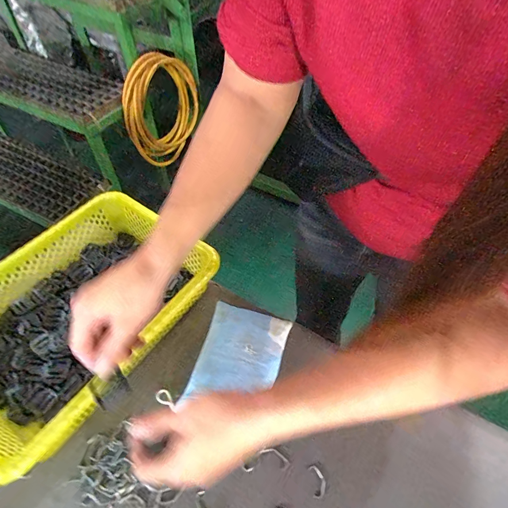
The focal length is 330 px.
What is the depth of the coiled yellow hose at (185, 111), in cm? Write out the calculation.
Edge pixels: (158, 51), (158, 167)
Real span ≈ 44.3 cm
Apparent span = 167 - 51 = 116 px
Depth = focal length · real span / apparent span = 330 · 44.3 / 116 = 126.0 cm
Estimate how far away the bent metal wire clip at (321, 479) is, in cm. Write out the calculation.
Edge pixels: (314, 463), (321, 498)
Real span ≈ 4.2 cm
Apparent span = √((321 - 314)² + (498 - 463)²) = 36 px
Depth = focal length · real span / apparent span = 330 · 4.2 / 36 = 38.5 cm
